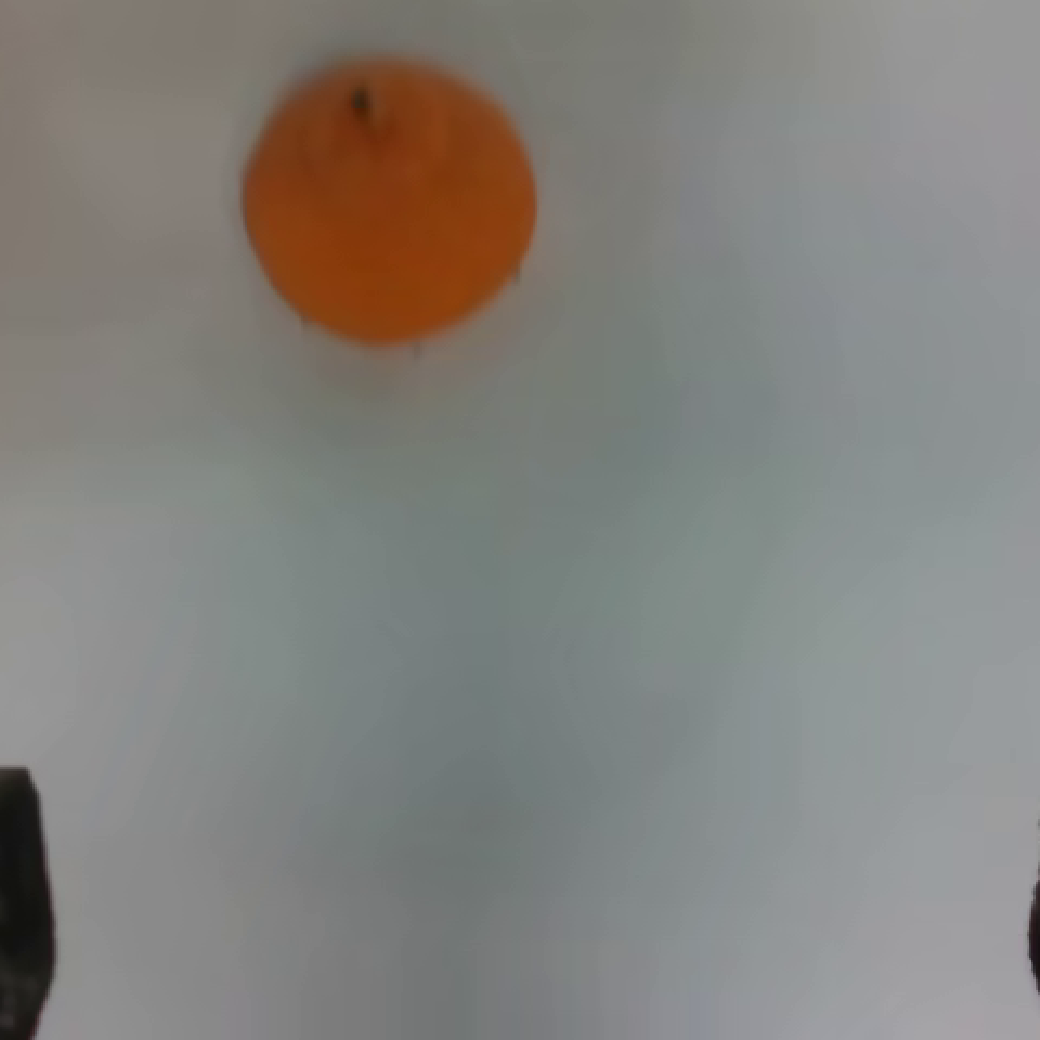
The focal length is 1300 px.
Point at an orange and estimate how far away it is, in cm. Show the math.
Pixel: (391, 189)
Edges: (260, 262), (516, 134)
Apparent size = sqrt((516 - 260)^2 + (262 - 134)^2) = 286 px
Actual size: about 8.5 cm
Distance from the camera = focal length * actual size / apparent size = 1300 * 8.5 / 286 = 38.6 cm
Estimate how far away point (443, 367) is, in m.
0.407
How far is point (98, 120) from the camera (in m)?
0.430
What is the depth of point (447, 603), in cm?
38.9
